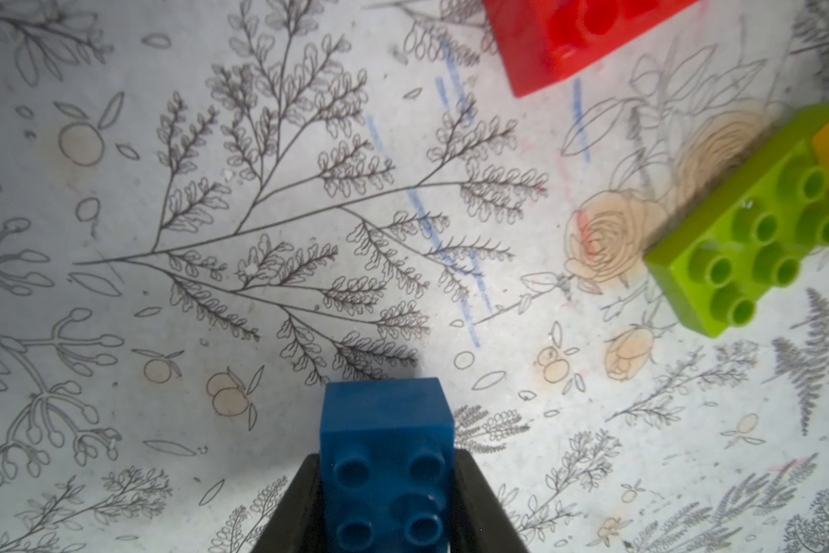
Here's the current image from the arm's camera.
**Does hugging the left side of the frame give more or less clearance from the red brick at pixel (588,13) than hugging the right side?**
more

**If we cropped this photo down to only its right half, would the green brick at pixel (747,238) still be in it?**
yes

**Tapping the blue brick at pixel (385,423) on its left side as the camera sees it: will that move the blue brick at pixel (385,423) away from the red brick at pixel (588,13)?**
no

**After turning the picture upside down, would the blue brick at pixel (385,423) end up nearer the top edge than the green brick at pixel (747,238)?**
yes

**After giving the photo a quarter turn to the right, is the gripper above or below the green brick at pixel (747,238)?**
above

